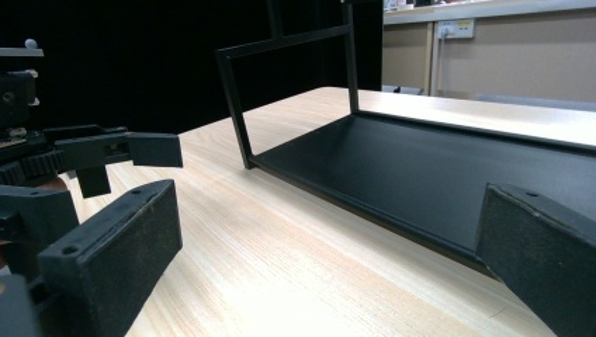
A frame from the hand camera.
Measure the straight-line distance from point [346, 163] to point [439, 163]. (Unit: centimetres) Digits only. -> 9.7
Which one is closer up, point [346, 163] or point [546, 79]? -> point [346, 163]
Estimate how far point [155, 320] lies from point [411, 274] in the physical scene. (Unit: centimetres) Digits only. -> 17.7
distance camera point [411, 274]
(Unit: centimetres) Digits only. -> 21.1
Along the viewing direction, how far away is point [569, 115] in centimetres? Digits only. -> 40.9
